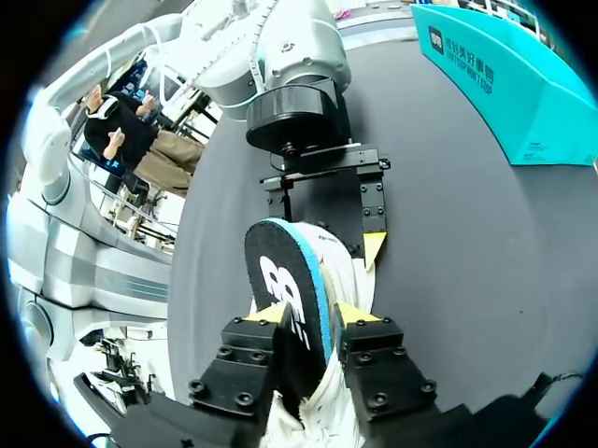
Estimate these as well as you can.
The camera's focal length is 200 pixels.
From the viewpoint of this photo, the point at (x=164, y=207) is 2.39 metres away.
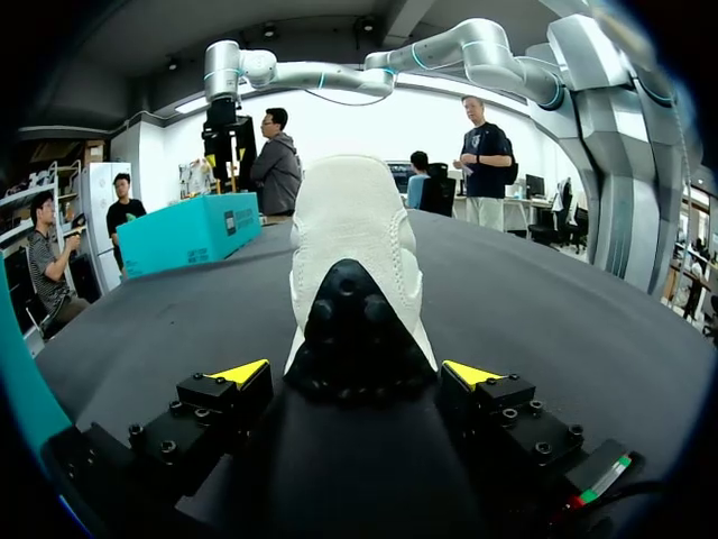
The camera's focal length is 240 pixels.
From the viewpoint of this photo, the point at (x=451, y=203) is 2.35 metres away.
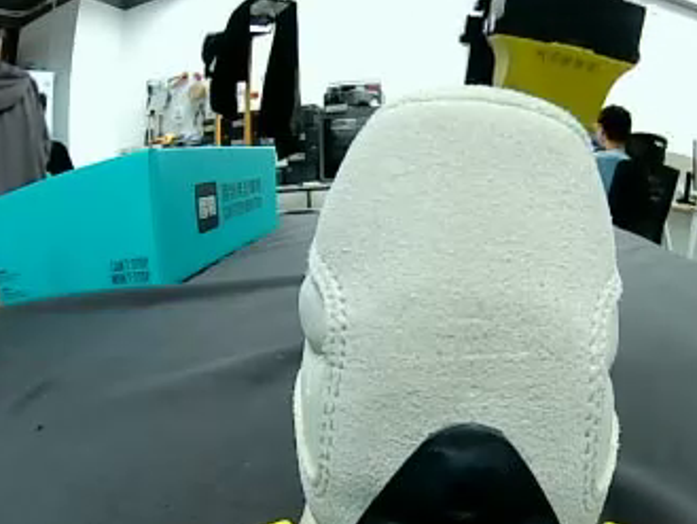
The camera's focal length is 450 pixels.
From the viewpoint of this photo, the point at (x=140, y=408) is 0.21 metres away.
